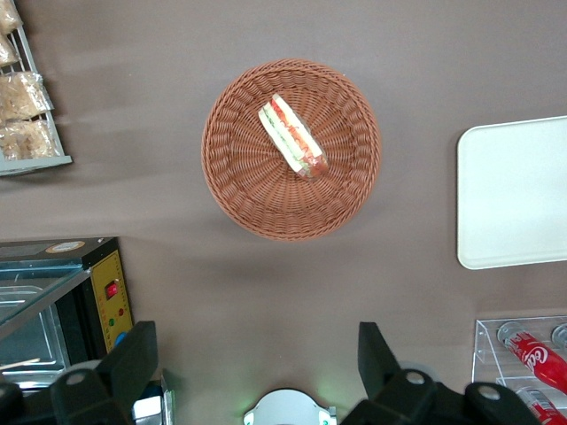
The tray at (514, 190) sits 617 mm from the camera.
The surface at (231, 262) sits 670 mm from the camera.
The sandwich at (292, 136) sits 506 mm from the camera.
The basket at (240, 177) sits 614 mm from the camera.
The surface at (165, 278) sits 682 mm from the camera.
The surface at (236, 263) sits 670 mm from the camera.
